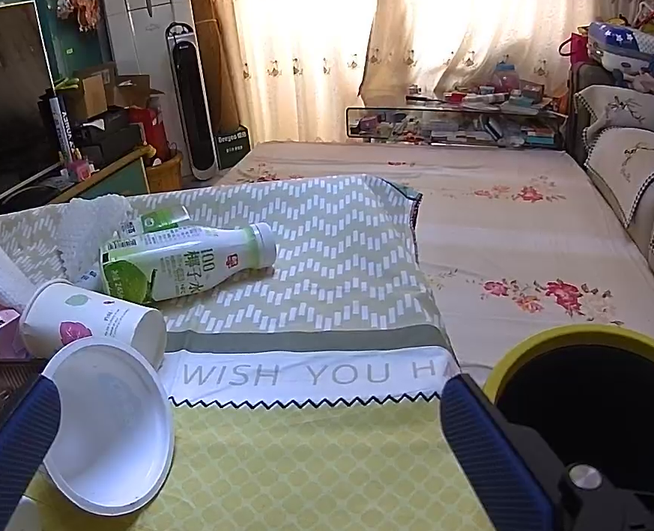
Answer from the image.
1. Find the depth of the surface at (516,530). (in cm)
7.0cm
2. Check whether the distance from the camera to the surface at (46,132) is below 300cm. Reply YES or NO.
YES
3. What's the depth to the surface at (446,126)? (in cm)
246.4cm
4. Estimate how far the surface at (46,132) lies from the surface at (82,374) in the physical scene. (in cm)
211.1cm
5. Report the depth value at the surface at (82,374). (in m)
0.210m
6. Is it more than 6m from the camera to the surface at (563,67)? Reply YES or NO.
NO
